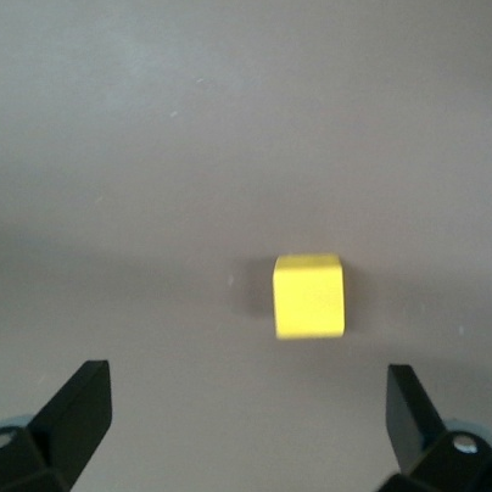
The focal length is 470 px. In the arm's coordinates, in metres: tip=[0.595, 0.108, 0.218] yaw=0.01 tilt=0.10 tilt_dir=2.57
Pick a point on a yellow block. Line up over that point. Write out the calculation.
Yellow block: pixel (307, 280)
Spot straight below the gripper: (288, 270)
Offset right in the image ~ 0.014 m
Offset up in the image ~ -0.008 m
Image right, in the arm's axes = (cos(yaw), sin(yaw)) = (cos(0.01), sin(0.01)) = (1.000, 0.010)
Image up, in the arm's axes = (-sin(yaw), cos(yaw)) = (-0.010, 1.000)
Move = offset right * image right + offset up * image up = 0.014 * (1.000, 0.010) + (-0.008) * (-0.010, 1.000) = (0.014, -0.008) m
Target = tip + move = (0.595, 0.108) + (0.014, -0.008) = (0.609, 0.100) m
Length of the move = sqrt(0.014**2 + (-0.008)**2) = 0.016 m
Lined up before the move (within 0.02 m)? 0.016 < 0.02, so yes
